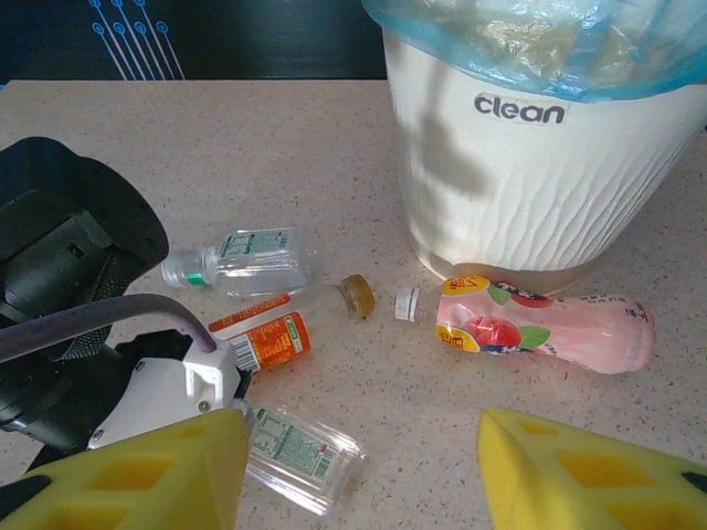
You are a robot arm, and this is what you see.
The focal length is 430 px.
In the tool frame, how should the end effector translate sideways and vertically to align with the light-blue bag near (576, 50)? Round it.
Right 4in and up 3in
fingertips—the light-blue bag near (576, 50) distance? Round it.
About 8in
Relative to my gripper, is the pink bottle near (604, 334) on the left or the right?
Right
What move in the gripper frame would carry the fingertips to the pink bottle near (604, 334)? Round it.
Right 8in, down 5in and forward 8in
